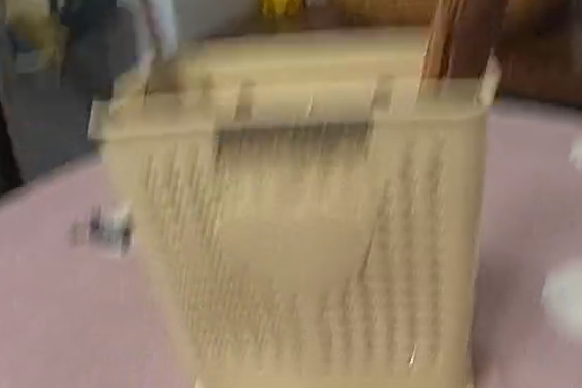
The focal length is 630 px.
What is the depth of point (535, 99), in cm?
71.4
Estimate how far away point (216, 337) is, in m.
0.27
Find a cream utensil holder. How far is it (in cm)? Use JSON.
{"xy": [300, 188], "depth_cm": 21.4}
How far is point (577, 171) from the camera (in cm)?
47.9
